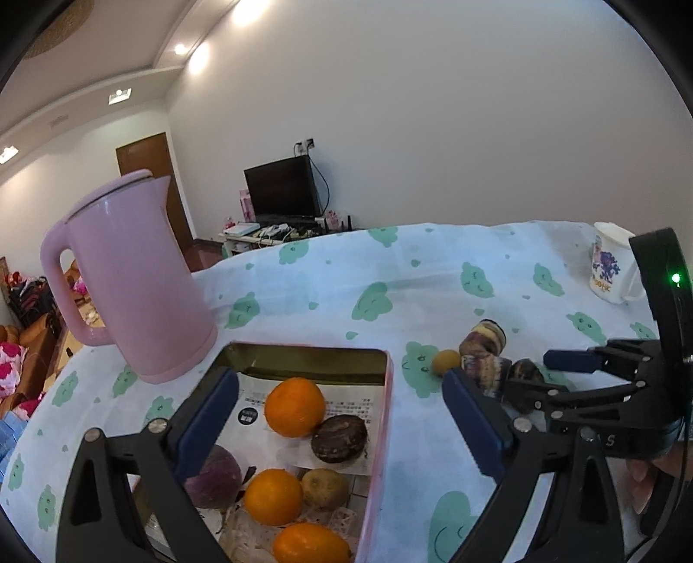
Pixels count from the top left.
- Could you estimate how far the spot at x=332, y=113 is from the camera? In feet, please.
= 4.5
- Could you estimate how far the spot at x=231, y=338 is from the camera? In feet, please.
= 1.0
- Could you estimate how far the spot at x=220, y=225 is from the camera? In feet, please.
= 9.8
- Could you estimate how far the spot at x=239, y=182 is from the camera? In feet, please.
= 7.6
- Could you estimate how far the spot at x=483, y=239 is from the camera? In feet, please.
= 1.1
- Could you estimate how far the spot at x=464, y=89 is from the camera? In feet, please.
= 2.8
